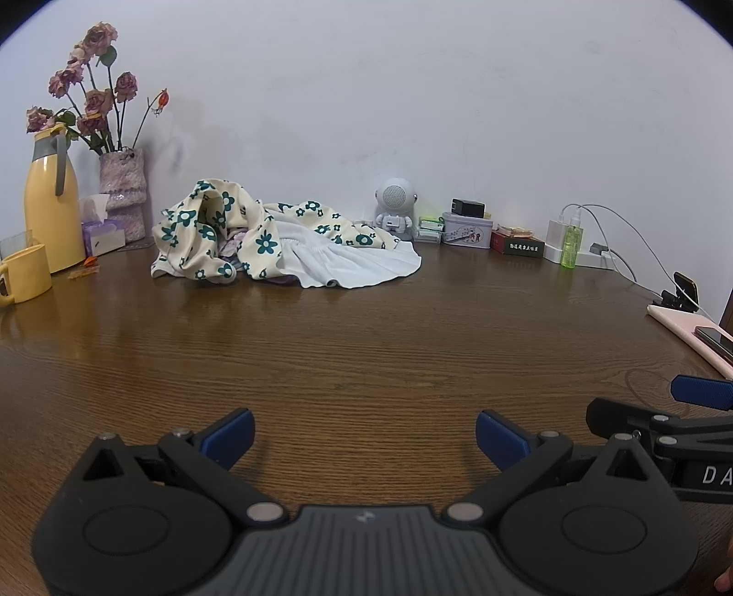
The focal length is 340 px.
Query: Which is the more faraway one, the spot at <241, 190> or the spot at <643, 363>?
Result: The spot at <241, 190>.
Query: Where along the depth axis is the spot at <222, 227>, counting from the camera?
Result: 44.0 centimetres.
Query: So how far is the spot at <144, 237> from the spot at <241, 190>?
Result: 50.7 centimetres.
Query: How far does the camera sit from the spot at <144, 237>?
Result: 73.5 centimetres.
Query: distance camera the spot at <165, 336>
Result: 27.7 centimetres.
